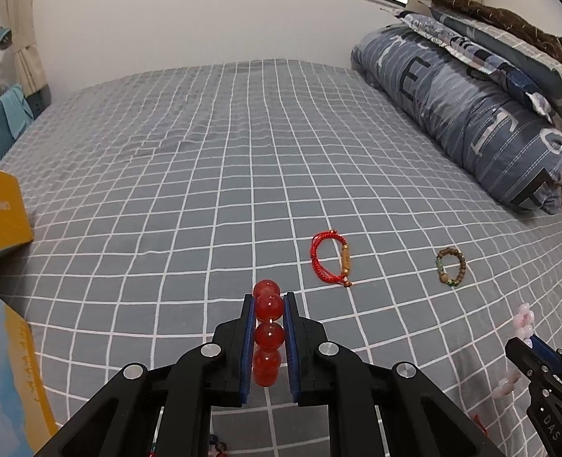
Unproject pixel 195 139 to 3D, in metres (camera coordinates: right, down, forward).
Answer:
(-0.182, -0.193, 0.497)

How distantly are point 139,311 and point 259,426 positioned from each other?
0.533ft

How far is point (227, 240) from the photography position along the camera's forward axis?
0.985ft

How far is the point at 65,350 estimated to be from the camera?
0.166 m

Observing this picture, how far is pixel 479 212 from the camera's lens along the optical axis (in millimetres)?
385

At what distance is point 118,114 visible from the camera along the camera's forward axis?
61.0 cm

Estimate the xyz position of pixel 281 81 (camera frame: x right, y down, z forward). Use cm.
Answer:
(0.8, -50.7, 76.1)

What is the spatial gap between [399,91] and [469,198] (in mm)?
462

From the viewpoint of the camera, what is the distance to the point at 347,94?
750mm

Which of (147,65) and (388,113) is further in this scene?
(147,65)

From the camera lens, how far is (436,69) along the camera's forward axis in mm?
509

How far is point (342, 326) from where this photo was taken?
0.746 ft

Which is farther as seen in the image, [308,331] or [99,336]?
[99,336]

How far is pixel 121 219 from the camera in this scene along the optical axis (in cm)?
31.5

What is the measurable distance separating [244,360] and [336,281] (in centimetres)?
20.5

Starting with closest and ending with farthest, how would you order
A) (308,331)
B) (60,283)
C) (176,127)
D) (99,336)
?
(308,331) → (99,336) → (60,283) → (176,127)

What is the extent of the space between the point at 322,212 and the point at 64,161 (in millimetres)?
631

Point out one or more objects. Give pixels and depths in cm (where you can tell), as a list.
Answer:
- grey checked bed [228,178]: 39.8 cm
- red glass-bead bracelet [268,333]
